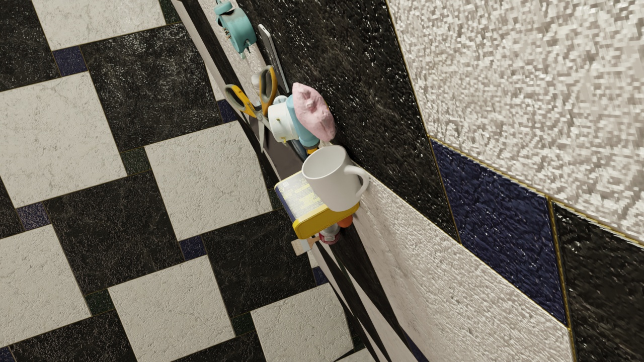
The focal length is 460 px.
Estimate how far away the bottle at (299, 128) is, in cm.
86.4
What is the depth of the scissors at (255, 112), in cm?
102.7
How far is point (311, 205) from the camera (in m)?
0.87
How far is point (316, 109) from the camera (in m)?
0.70
